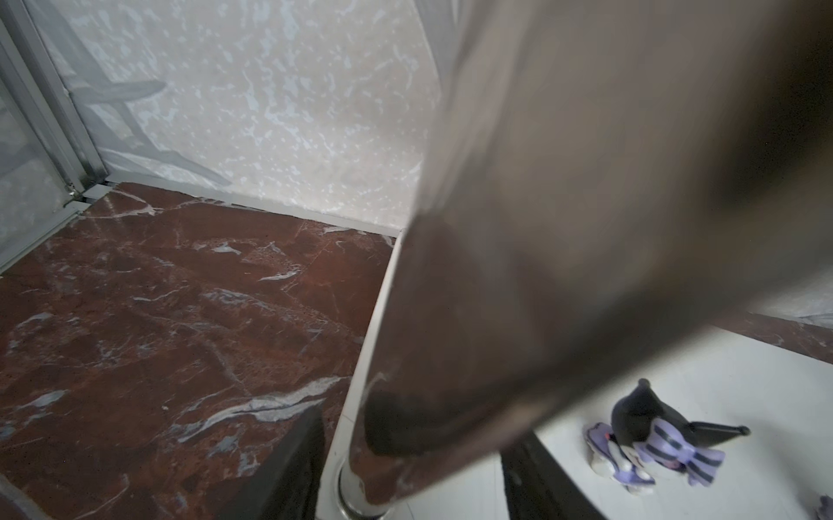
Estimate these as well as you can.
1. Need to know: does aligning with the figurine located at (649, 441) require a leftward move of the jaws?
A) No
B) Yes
A)
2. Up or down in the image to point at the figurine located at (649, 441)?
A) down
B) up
A)
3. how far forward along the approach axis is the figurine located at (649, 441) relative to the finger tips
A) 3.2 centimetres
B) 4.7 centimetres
A)
